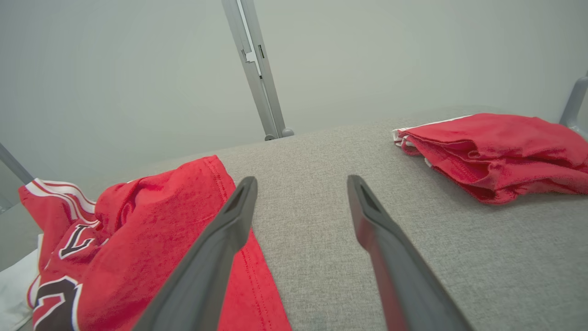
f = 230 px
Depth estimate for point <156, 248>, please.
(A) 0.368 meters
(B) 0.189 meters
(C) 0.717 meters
B

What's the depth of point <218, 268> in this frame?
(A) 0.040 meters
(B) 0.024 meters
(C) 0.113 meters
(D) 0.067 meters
D

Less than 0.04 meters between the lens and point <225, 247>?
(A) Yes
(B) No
B

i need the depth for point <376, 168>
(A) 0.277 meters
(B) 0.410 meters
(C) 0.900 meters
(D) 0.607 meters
A

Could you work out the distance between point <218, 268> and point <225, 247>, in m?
0.008 meters

